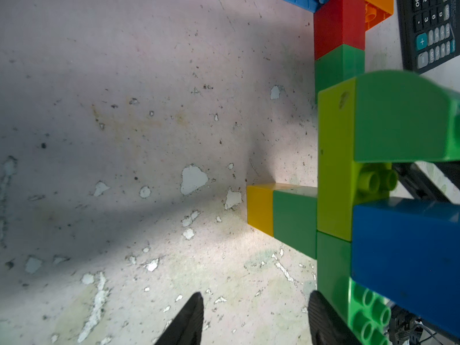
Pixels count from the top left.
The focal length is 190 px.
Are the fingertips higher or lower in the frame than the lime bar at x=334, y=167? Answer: lower
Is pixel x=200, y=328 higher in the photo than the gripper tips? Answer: no
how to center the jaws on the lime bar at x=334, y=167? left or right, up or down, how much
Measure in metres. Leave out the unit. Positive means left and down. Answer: [-0.036, -0.054]
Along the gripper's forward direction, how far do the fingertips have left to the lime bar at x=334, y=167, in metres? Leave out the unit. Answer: 0.021
